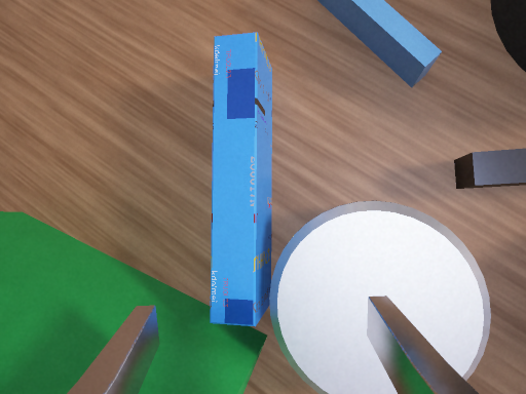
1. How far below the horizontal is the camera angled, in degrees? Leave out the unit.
78
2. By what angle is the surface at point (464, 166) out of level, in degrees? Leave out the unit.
90
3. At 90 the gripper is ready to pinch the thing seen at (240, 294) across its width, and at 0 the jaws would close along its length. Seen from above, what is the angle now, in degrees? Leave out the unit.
87
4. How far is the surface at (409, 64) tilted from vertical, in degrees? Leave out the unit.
0
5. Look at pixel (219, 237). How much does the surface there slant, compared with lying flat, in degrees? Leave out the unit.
0
